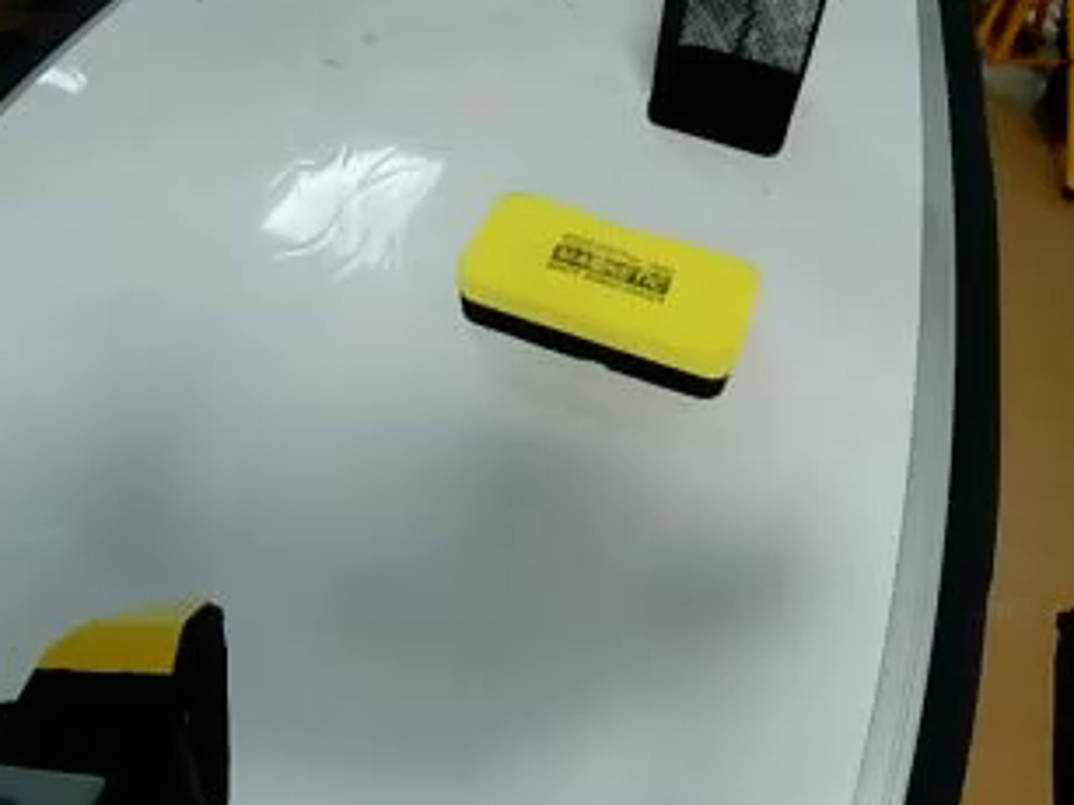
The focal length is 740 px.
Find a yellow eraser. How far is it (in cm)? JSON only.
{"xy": [641, 302], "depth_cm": 27.1}
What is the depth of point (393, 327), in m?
0.282
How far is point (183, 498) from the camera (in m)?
0.226
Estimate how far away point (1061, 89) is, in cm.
176.0
